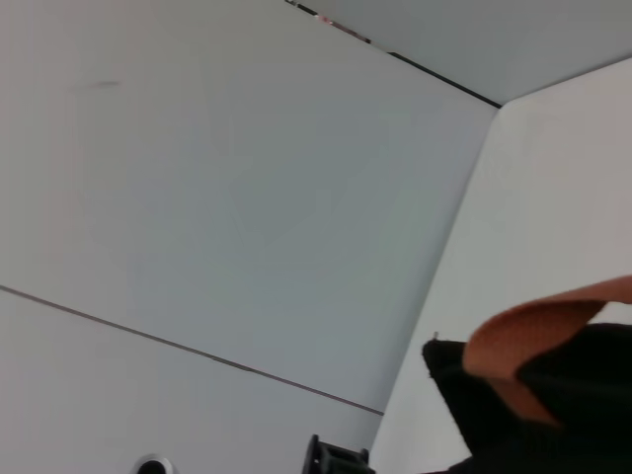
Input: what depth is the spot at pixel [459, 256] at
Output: approximately 67.4 centimetres
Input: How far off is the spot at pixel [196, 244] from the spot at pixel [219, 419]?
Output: approximately 19.8 centimetres
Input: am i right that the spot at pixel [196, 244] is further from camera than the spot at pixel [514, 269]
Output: yes
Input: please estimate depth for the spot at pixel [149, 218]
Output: approximately 63.9 centimetres
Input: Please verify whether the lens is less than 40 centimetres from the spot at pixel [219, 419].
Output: no
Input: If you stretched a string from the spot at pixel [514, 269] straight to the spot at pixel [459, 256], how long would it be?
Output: approximately 11.3 centimetres
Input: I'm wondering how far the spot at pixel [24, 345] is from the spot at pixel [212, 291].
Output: approximately 19.5 centimetres
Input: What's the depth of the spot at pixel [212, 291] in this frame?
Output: approximately 66.2 centimetres
